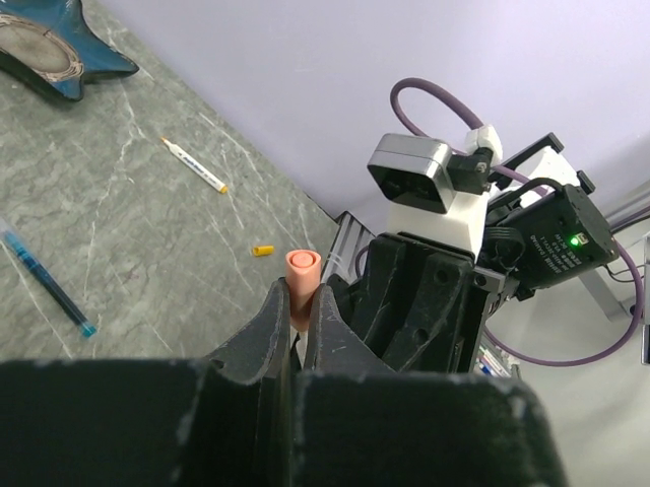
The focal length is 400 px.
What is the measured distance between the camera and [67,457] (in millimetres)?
29

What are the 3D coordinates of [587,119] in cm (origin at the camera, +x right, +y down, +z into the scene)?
(41.0, -19.8, 61.2)

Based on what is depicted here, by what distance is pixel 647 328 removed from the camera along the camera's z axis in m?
0.518

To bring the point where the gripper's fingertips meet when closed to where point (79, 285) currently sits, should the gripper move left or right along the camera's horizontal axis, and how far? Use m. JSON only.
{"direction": "left", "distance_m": 0.221}

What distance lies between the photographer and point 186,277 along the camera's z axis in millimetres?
452

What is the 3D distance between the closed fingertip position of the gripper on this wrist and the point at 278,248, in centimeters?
44.9

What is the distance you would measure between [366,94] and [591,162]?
1.272 feet

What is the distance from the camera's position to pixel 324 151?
0.735 meters

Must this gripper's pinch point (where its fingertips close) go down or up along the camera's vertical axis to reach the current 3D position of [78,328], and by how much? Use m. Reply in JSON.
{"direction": "down", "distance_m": 0.054}

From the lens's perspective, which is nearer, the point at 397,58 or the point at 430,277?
the point at 430,277

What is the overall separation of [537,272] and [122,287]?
36.7cm

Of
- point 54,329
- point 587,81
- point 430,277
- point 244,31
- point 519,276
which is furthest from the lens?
point 244,31

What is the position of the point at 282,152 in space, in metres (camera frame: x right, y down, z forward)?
(-0.077, -0.177, 0.754)

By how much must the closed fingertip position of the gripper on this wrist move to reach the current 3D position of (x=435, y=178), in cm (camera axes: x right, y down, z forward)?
(6.2, -5.2, 5.1)

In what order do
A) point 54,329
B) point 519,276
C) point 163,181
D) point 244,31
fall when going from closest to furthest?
1. point 519,276
2. point 54,329
3. point 163,181
4. point 244,31

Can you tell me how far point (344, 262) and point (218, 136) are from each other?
29.6 cm

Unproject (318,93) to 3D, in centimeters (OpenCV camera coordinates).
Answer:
(-0.9, -26.1, 68.0)

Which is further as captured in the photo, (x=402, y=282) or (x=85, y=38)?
(x=85, y=38)

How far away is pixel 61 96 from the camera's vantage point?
0.432 metres

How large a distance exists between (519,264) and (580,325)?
2.680 feet

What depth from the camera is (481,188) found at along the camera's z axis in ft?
0.688

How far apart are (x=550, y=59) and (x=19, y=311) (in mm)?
717

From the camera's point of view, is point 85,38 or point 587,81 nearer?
point 85,38

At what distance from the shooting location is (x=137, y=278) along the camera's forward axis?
1.346 ft

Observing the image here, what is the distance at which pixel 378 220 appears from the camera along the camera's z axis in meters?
0.791

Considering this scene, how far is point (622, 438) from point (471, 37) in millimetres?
1123

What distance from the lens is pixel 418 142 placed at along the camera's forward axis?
21.0 cm
